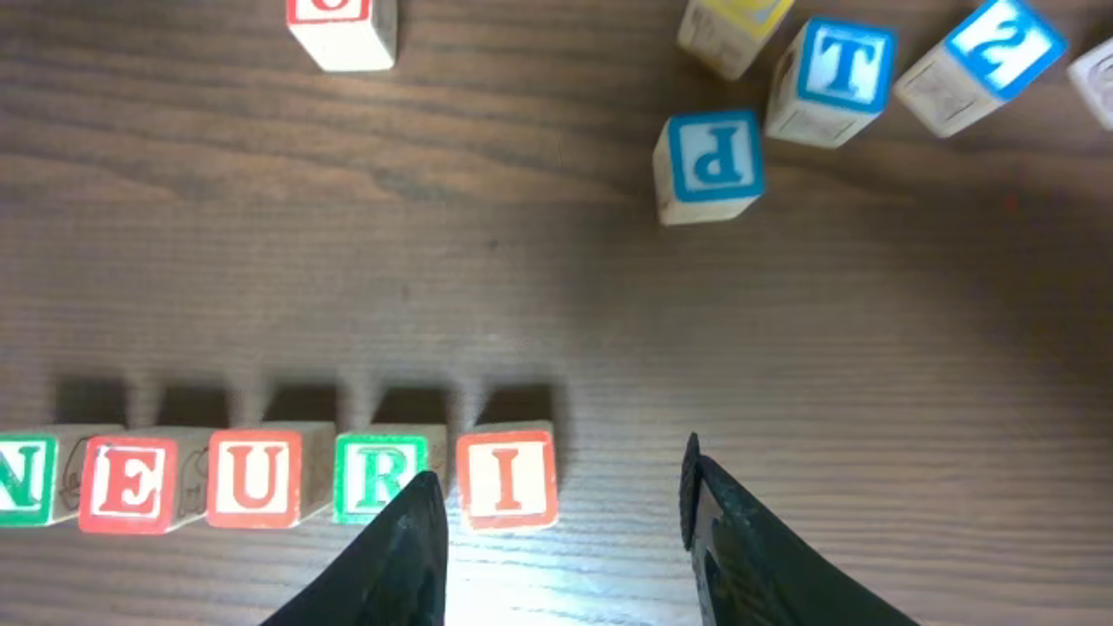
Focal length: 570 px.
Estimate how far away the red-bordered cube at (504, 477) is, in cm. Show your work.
True size ≈ 3.0 cm
Endpoints: (462, 481), (555, 473)
Apparent size = √((555 - 462)² + (481 - 473)²) = 93 px
Distance from the camera = focal length · true size / apparent size = 570 · 3.0 / 93 = 18.4 cm
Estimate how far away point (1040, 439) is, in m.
0.203
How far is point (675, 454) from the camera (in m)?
0.207
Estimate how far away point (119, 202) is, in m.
0.222
